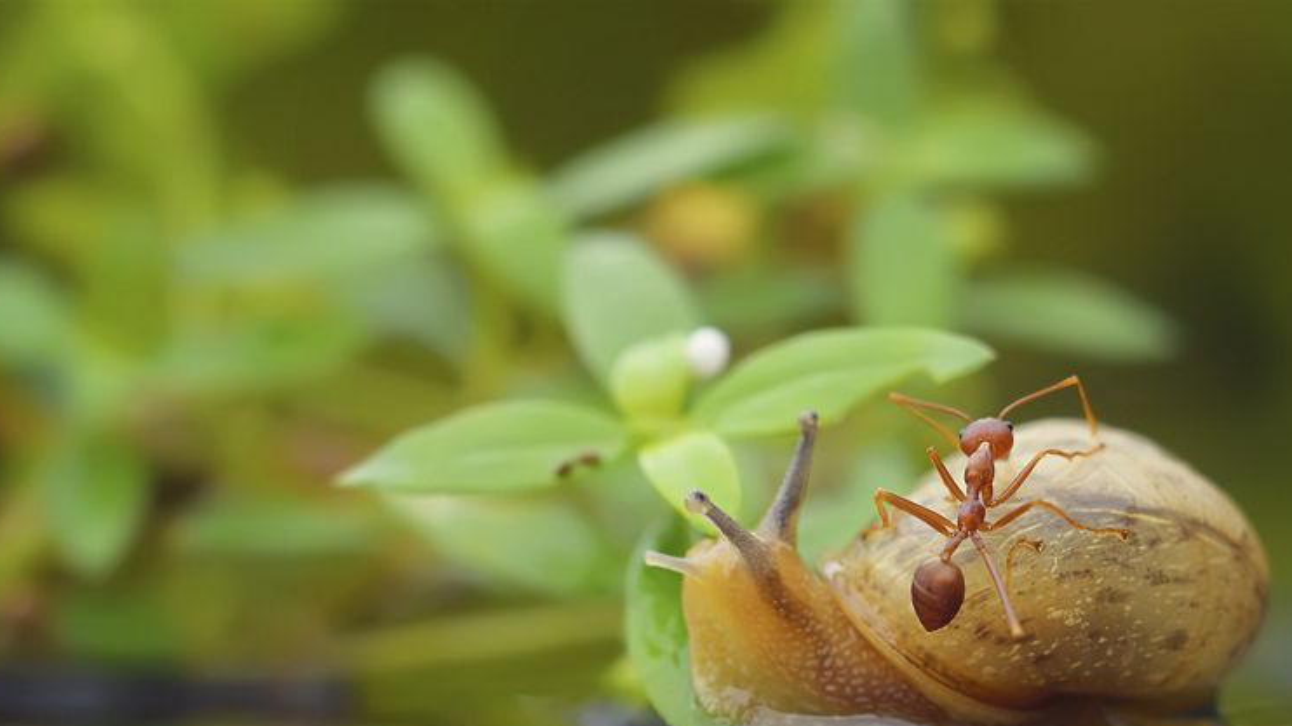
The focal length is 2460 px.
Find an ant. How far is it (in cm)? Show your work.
Location: (975, 502)
Edges: (923, 627), (1069, 376)
Apparent size = sqrt((1069 - 923)**2 + (627 - 376)**2) = 290 px
Physical size ~ 1.1 cm
Depth = focal length * physical size / apparent size = 2460 * 1.1 / 290 = 9.3 cm
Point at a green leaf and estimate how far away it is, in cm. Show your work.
Location: (829, 376)
Edges: (693, 408), (982, 345)
Apparent size = sqrt((982 - 693)**2 + (408 - 345)**2) = 296 px
Physical size ~ 1.1 cm
Depth = focal length * physical size / apparent size = 2460 * 1.1 / 296 = 9.1 cm
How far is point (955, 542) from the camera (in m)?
0.093
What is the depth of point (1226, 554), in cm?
9.7
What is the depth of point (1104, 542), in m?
0.094
